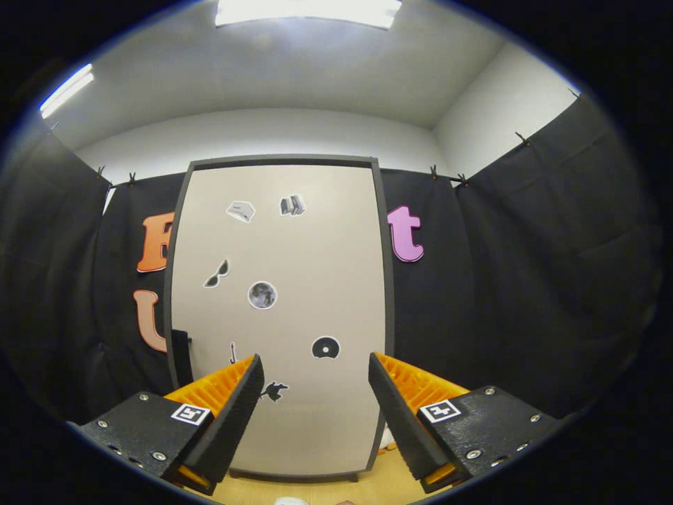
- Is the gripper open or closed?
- The gripper is open.
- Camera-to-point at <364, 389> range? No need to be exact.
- 0.32 m.
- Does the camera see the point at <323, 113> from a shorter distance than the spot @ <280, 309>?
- Nope.
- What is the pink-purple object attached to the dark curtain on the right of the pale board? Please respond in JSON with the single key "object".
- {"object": "letter t"}
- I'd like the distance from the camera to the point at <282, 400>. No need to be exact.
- 0.30 m.
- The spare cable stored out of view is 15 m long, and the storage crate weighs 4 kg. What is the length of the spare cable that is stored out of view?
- The spare cable is 15 m long.
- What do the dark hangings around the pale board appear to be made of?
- Black fabric
